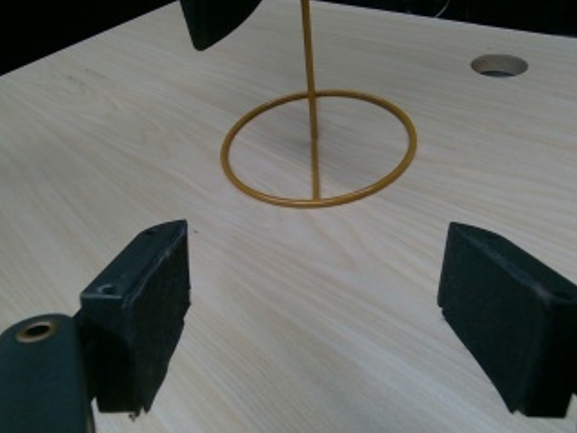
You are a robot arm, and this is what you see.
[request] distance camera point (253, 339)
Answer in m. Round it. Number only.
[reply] 0.21
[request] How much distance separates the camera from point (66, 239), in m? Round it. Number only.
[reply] 0.29
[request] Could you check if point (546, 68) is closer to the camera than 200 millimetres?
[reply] no
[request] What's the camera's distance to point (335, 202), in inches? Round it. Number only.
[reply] 11
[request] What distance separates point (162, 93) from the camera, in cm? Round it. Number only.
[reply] 44
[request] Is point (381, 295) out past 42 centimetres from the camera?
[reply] no
